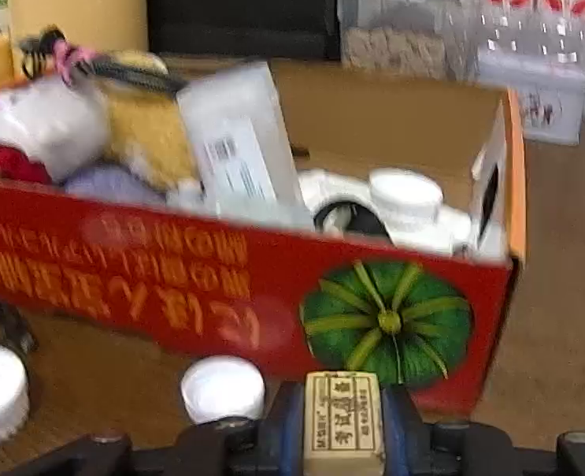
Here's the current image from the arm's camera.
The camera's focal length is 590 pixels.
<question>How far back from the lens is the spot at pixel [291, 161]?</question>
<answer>~28.2 cm</answer>
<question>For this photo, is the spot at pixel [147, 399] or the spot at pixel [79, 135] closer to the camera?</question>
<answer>the spot at pixel [147, 399]</answer>
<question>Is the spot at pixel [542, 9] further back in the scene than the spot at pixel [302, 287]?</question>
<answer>yes</answer>
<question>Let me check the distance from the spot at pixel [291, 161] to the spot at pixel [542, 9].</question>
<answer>~37.8 cm</answer>
